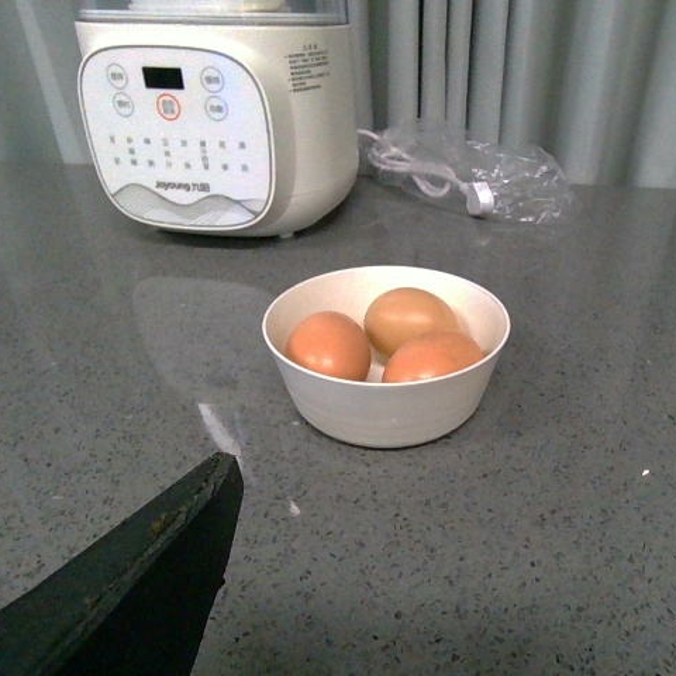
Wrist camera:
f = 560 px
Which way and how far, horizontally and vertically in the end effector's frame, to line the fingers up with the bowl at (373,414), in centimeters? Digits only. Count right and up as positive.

[-2.5, -7.5]

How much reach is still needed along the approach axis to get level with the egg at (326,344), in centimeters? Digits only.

15.3

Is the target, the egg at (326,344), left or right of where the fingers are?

left

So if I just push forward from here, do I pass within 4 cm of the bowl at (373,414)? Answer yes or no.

no

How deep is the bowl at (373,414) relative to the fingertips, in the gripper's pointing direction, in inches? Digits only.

4.5

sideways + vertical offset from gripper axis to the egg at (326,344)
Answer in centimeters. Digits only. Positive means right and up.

[-5.0, -6.2]

